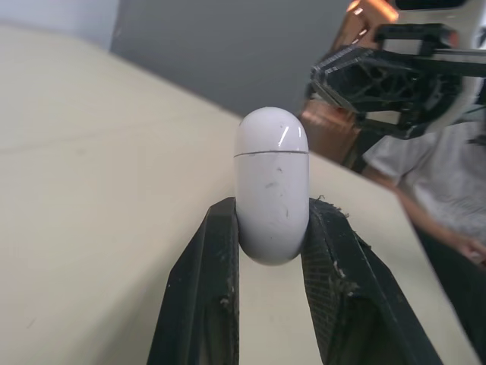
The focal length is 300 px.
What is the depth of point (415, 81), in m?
0.157
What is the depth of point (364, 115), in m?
0.182
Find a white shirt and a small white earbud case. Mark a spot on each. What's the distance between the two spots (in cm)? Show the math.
White shirt: pixel (449, 171), depth ≈ 93.3 cm
Small white earbud case: pixel (272, 182), depth ≈ 7.6 cm
Gap across the image ≈ 63.7 cm
Depth gap = 93.3 - 7.6 = 85.7 cm
Total distance = √(gap across the image² + depth gap²) = √(63.7² + 85.7²) = 106.8 cm
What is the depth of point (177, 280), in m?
0.063
